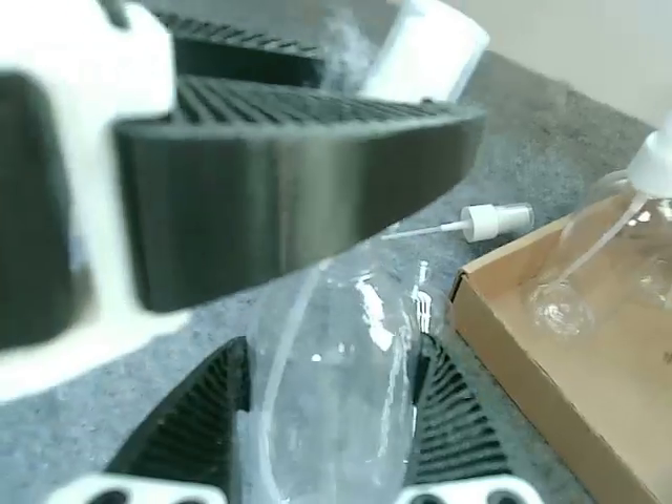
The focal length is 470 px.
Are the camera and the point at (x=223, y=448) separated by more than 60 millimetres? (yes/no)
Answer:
Yes.
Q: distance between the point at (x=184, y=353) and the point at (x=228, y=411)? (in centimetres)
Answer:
Roughly 17 centimetres.
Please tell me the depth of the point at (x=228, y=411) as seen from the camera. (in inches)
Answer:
Roughly 4 inches.
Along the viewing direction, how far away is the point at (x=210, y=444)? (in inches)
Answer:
Roughly 3 inches.
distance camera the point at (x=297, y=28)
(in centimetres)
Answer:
Roughly 50 centimetres.
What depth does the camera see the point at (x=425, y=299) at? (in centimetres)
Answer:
Roughly 27 centimetres.
